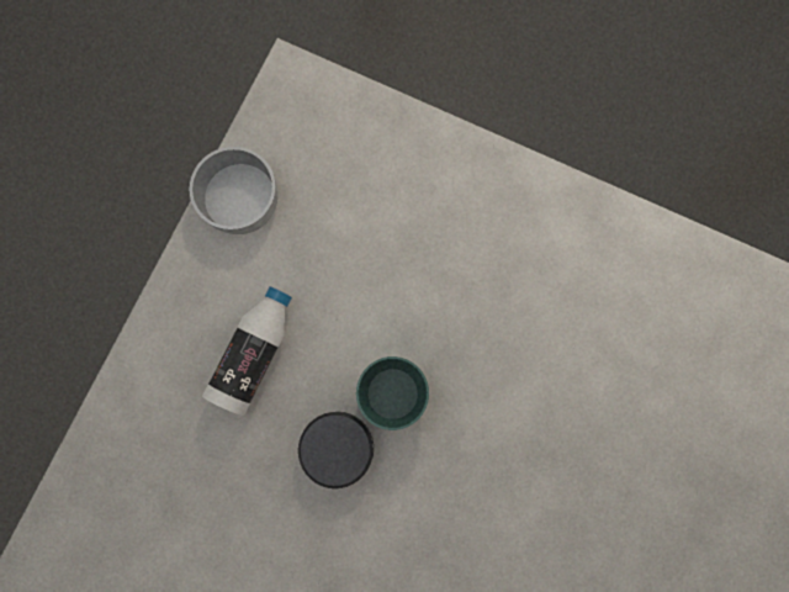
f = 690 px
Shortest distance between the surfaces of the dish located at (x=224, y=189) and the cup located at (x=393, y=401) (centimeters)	21.5
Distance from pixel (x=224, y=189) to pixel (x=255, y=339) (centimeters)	20.5
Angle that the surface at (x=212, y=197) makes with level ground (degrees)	1
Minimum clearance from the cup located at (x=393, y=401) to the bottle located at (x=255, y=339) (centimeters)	10.5
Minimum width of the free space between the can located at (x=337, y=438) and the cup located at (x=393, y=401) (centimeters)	0.9
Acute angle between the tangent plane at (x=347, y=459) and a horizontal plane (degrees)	0
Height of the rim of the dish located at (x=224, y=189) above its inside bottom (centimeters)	4.0
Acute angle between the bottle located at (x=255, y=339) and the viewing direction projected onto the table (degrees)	26
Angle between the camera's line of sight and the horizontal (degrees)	81
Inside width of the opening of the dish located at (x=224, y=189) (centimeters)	9.4
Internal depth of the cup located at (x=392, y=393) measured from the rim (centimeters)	5.7
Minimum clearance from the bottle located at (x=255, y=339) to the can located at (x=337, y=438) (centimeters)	6.9
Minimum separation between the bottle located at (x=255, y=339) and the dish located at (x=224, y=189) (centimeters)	7.3
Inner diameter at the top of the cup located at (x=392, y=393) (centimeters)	7.5
